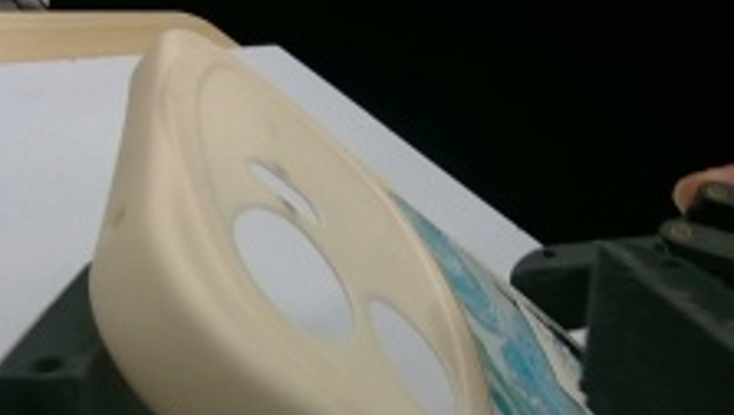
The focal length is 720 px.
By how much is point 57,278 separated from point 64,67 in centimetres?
18.5

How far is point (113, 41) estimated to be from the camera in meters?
0.528

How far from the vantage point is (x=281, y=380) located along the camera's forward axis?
0.066m

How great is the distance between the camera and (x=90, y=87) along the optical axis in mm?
421

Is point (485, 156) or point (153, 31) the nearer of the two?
point (153, 31)

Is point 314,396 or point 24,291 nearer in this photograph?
point 314,396

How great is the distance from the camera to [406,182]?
1.608 feet

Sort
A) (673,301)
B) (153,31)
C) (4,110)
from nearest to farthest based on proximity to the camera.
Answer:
(673,301), (4,110), (153,31)

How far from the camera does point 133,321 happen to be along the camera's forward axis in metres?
0.064

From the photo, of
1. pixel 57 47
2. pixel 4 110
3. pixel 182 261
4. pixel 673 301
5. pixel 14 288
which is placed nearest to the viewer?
pixel 182 261

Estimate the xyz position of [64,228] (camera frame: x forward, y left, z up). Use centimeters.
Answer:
(31.6, 13.8, -1.0)

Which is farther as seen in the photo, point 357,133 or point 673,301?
point 357,133

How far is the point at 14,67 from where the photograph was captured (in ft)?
1.330

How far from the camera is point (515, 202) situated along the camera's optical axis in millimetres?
1035

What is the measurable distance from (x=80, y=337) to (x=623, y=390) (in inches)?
2.63

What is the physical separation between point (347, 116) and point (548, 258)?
37.2cm

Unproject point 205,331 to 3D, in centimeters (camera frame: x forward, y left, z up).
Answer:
(6.6, 1.5, -1.2)

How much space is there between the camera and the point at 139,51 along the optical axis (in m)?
0.533

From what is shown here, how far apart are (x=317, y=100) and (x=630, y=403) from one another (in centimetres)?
46.6

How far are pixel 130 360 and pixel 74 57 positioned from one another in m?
0.468

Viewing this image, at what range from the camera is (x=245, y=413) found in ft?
0.213

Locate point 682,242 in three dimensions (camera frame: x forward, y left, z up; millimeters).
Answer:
(182, -78, -9)
